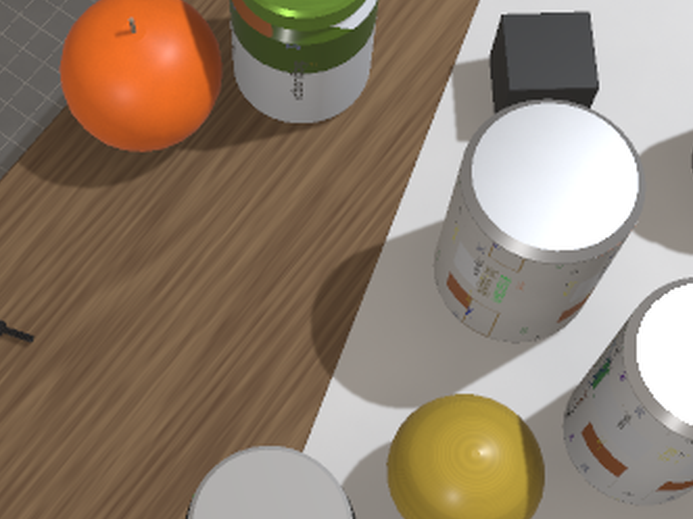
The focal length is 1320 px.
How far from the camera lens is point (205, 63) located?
2.041ft

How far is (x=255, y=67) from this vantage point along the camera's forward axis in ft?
2.08

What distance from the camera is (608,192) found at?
0.55m

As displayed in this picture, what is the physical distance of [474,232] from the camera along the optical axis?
1.808 feet

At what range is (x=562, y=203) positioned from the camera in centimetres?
54.4

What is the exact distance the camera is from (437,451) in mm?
552

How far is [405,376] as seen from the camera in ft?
2.06

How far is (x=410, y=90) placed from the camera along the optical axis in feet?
2.25
